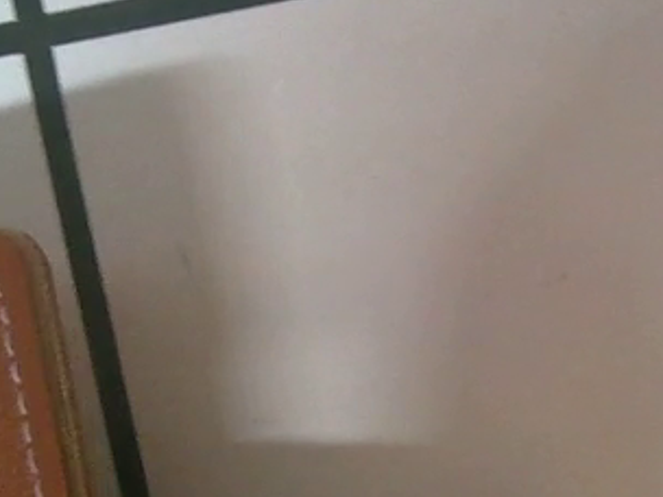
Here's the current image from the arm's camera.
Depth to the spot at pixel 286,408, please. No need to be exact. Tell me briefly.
110 millimeters from the camera.

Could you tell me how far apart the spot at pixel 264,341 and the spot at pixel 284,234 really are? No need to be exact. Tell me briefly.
Looks like 14 millimeters.

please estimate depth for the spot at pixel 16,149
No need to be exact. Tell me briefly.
About 116 millimeters.

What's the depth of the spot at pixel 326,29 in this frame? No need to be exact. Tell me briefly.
105 millimeters, roughly.

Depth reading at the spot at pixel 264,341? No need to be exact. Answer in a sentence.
The depth is 110 millimeters.

